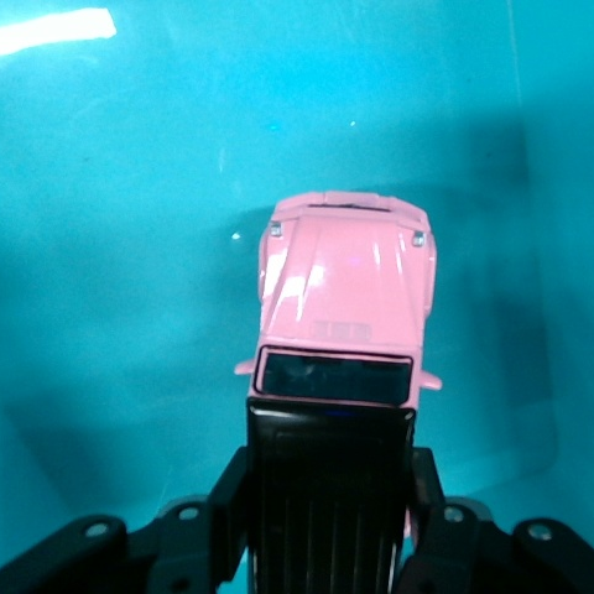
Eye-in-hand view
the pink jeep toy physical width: 0.05 meters.
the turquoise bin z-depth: 0.16 meters.
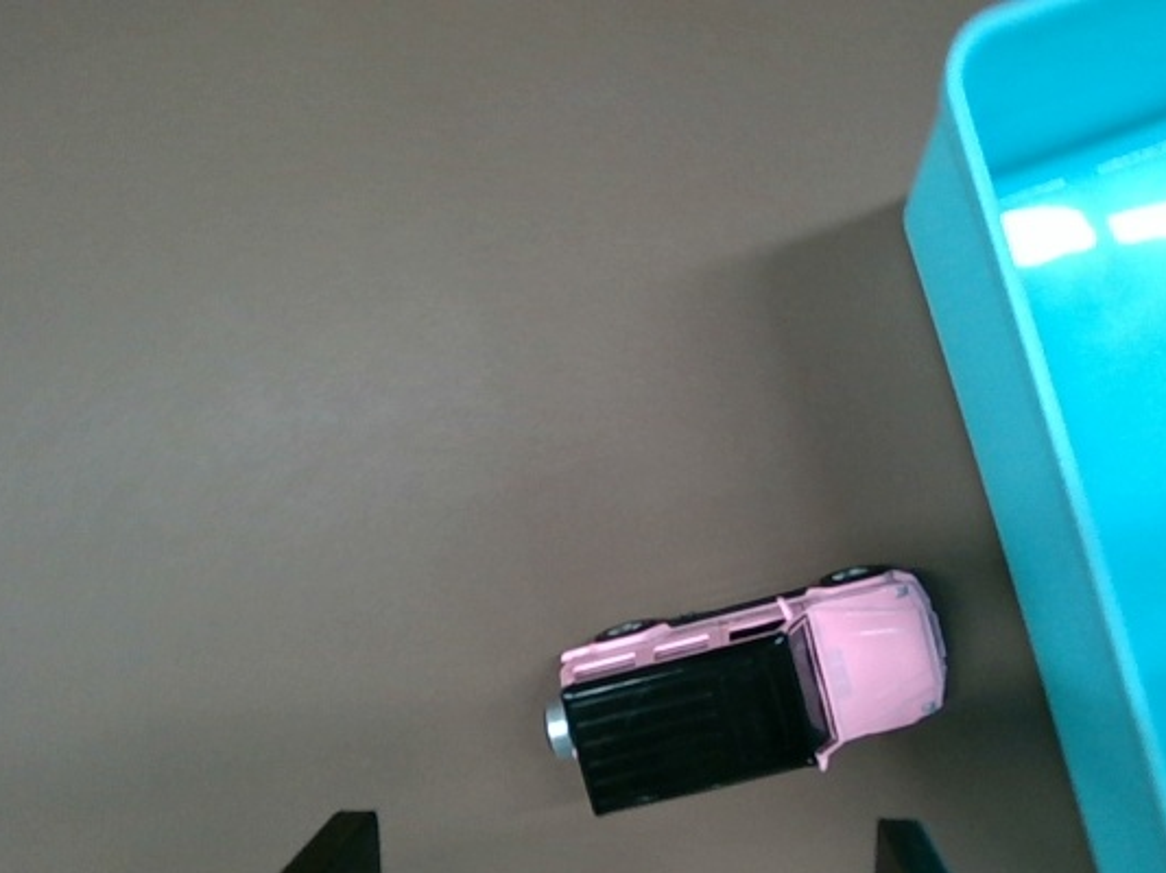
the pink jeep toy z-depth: 0.26 meters.
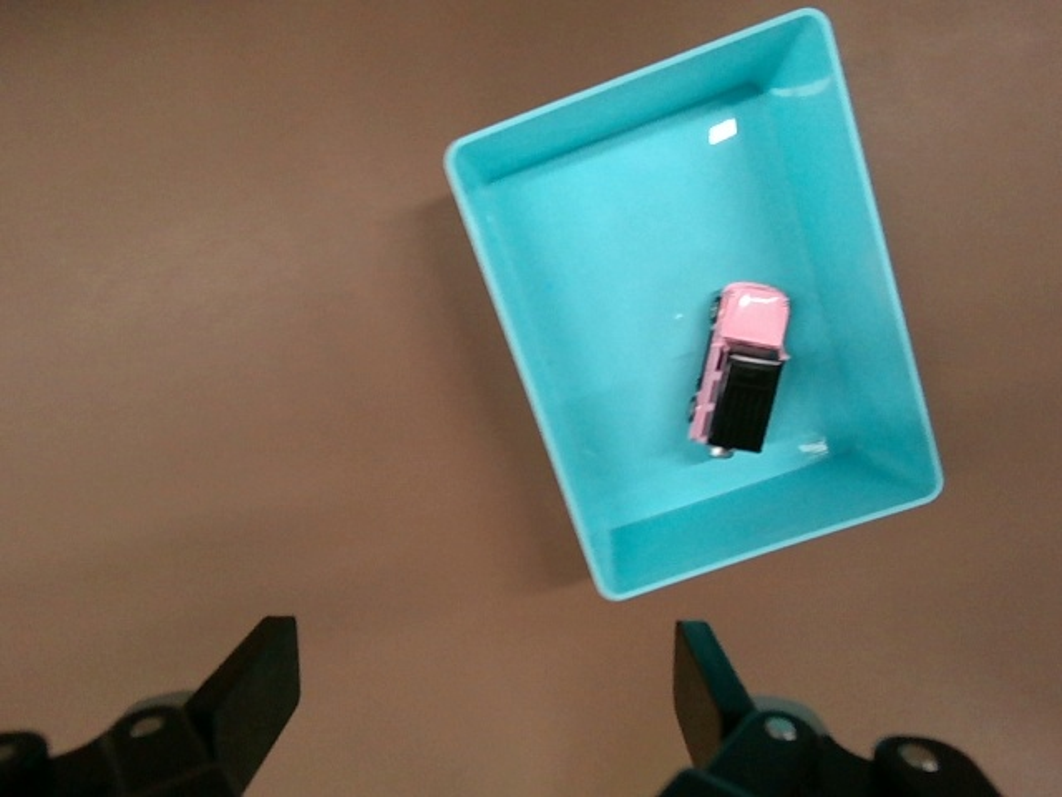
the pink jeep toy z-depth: 0.47 meters.
